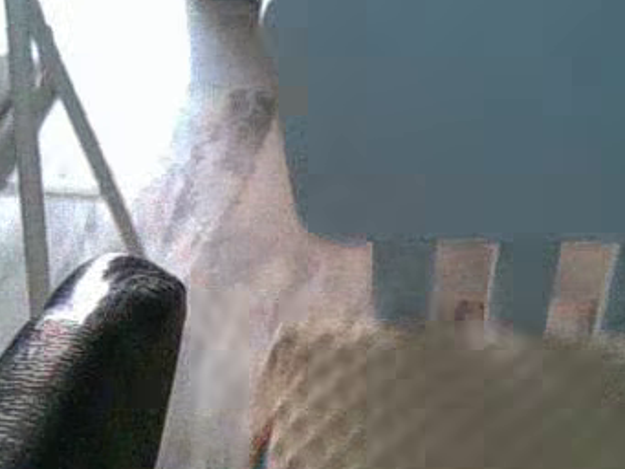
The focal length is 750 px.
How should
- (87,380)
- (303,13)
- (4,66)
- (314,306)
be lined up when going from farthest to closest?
(314,306) > (4,66) > (303,13) > (87,380)

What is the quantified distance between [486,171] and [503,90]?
5.5 cm

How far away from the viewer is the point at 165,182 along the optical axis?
126.7 centimetres

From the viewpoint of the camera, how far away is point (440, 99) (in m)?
0.455

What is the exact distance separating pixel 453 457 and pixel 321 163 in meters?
0.199

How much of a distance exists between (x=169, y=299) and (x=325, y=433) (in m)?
0.384

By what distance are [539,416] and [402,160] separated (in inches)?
7.31

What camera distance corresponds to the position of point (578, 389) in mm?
479

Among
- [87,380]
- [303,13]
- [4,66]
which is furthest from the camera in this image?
[4,66]

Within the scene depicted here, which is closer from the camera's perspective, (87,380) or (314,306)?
(87,380)

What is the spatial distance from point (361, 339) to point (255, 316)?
56.4 centimetres

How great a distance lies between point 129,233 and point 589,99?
0.731 metres

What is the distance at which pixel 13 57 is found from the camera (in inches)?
27.57

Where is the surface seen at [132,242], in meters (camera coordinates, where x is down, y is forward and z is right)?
(0.013, 1.065, -0.248)

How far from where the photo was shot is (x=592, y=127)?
0.465m

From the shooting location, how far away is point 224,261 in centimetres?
113.7

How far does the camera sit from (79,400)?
0.233ft

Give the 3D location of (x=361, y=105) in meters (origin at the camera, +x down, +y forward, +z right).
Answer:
(-0.078, 0.456, 0.031)

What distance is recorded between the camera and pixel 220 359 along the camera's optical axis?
1009 mm

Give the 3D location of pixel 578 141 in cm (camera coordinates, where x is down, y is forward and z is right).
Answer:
(-5.9, 47.1, 17.1)

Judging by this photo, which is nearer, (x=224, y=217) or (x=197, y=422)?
(x=197, y=422)

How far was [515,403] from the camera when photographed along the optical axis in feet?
1.542

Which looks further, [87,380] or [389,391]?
[389,391]
